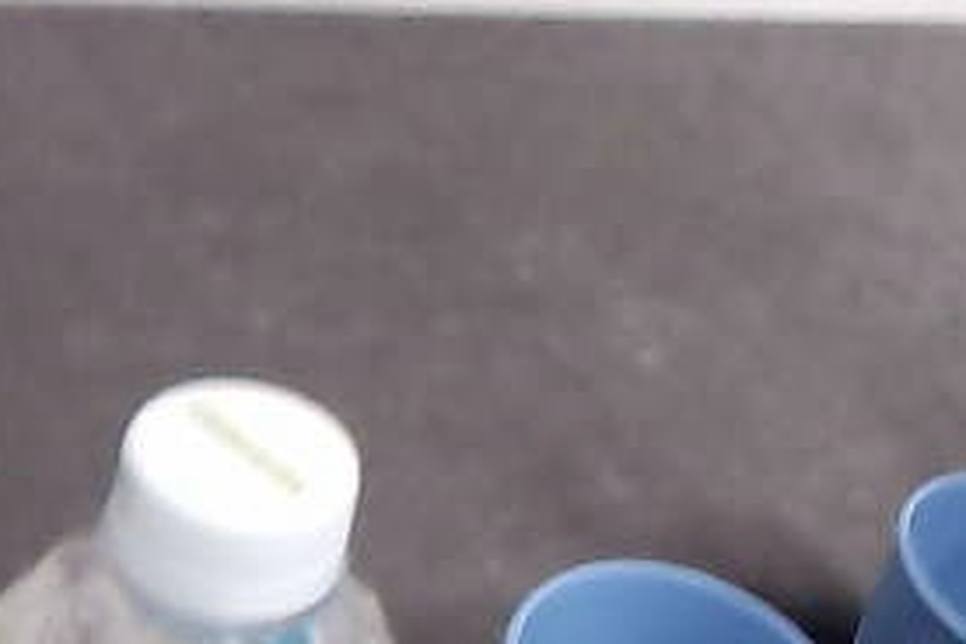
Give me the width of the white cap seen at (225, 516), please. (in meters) It measures about 0.030 m.
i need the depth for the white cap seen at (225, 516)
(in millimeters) It's 202 mm away.
